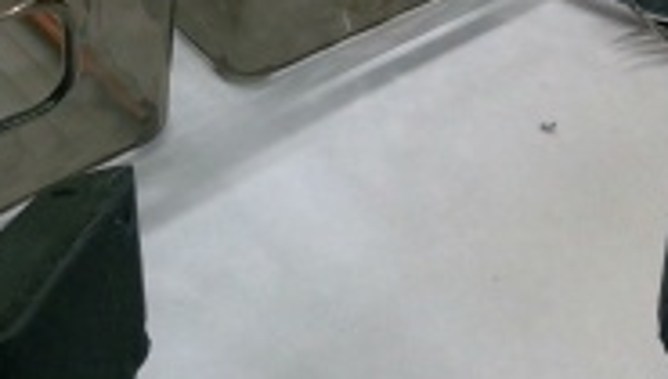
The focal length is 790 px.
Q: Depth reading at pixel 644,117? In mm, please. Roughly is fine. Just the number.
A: 278
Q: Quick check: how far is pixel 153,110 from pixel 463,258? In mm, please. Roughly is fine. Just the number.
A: 95
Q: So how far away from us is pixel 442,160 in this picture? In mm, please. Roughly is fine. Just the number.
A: 243
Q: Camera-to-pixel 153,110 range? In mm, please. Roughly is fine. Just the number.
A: 215
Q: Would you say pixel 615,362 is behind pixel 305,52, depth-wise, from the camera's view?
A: no
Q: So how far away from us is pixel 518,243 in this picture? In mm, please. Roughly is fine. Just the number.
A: 226
